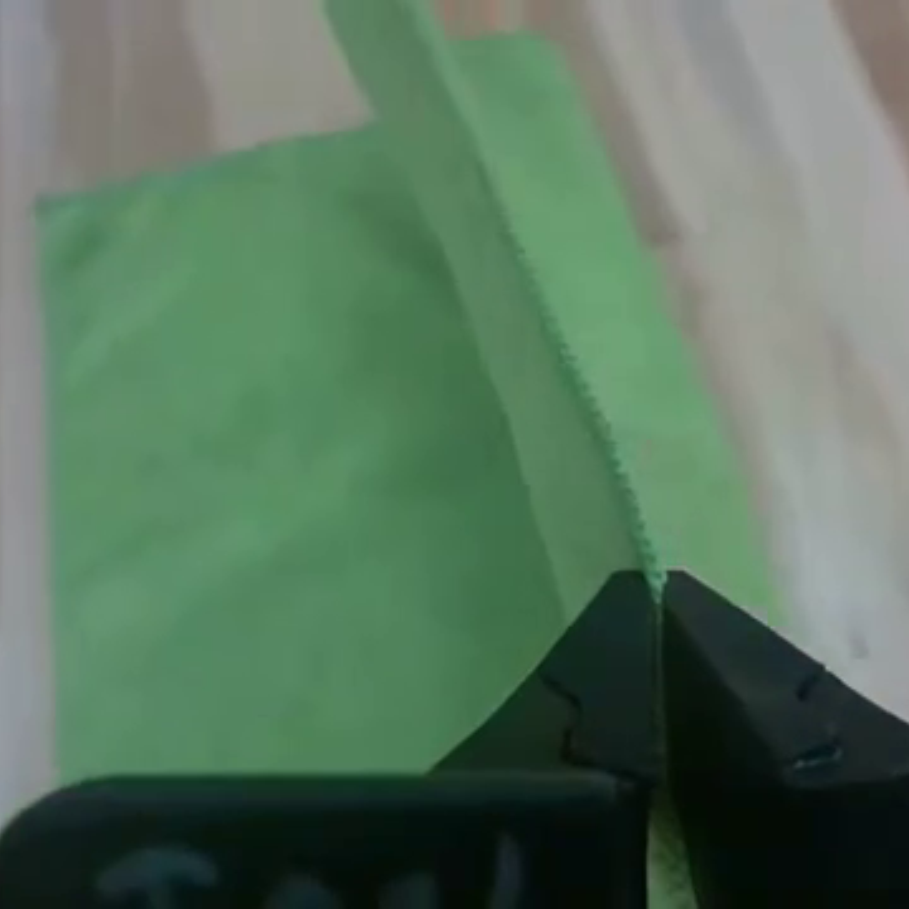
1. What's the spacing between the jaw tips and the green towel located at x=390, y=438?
approximately 19.7 centimeters
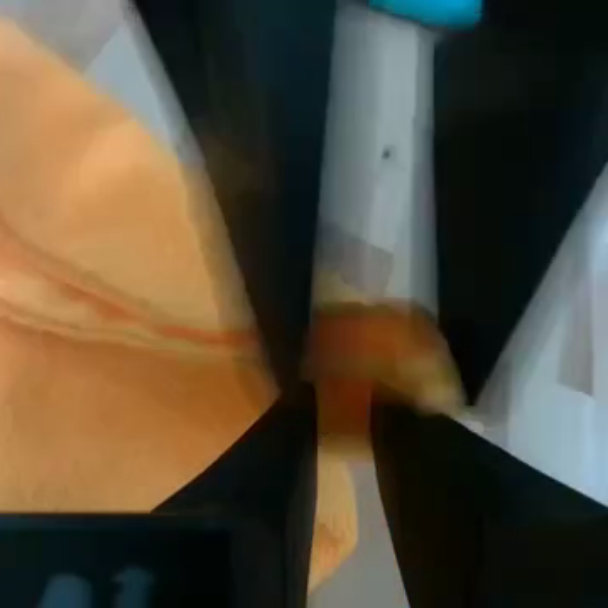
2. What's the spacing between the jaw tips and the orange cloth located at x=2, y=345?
approximately 9.7 centimeters
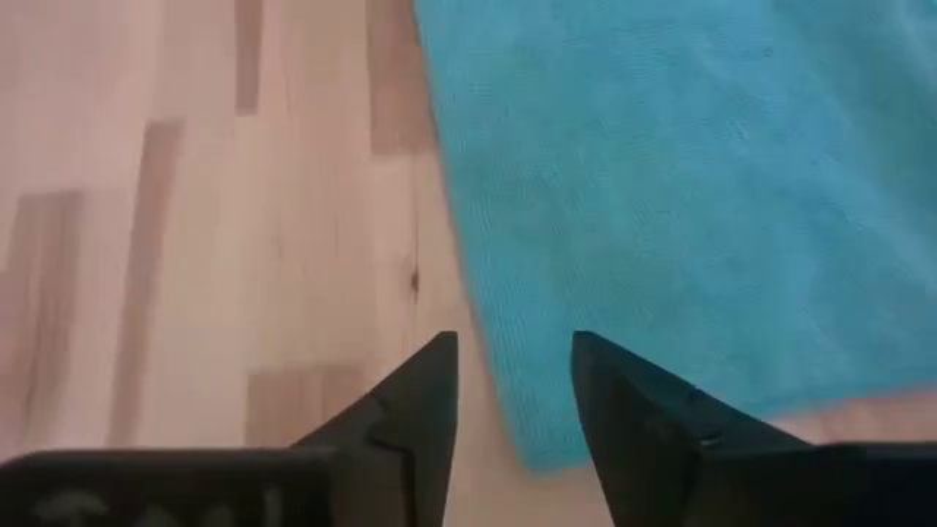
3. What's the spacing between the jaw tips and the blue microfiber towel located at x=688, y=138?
approximately 12.0 centimeters
